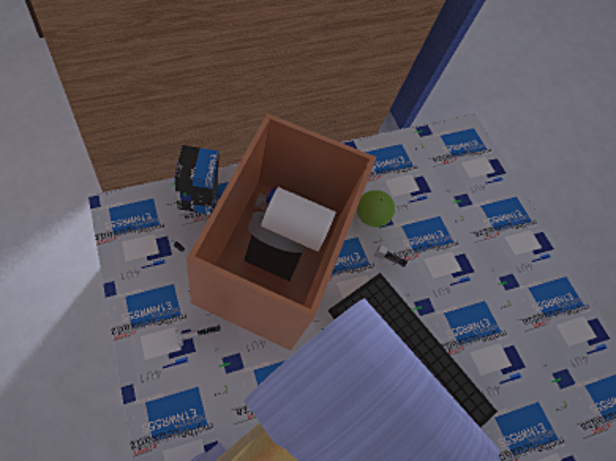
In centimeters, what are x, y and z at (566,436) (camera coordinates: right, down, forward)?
(43.5, 35.0, 92.6)

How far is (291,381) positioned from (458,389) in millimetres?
757

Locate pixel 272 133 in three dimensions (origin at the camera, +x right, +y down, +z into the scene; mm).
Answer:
(-65, -173, 865)

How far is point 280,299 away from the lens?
70.0 cm

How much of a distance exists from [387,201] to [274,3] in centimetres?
48.5

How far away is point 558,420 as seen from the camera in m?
0.935

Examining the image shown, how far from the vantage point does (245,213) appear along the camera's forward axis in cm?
98.9

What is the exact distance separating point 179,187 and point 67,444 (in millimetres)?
1093

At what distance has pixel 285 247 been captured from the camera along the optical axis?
2.609 ft

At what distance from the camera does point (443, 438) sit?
0.228 meters

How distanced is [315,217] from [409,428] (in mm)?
535

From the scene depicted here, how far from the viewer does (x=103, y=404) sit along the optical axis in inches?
61.39

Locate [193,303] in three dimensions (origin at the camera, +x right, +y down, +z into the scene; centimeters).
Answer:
(-21.1, 13.4, 88.8)

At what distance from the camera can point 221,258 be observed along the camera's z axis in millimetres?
939

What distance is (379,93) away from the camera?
149.0 cm

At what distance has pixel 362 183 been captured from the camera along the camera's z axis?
2.654 feet
